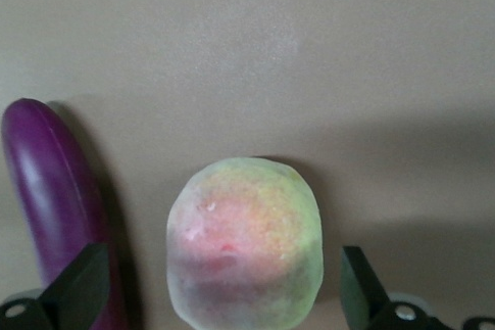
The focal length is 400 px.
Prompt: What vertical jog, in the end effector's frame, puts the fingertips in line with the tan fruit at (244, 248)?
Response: up 7mm

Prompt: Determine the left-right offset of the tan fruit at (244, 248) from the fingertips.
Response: right 7mm

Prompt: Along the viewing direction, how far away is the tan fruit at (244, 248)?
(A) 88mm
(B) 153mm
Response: (B)

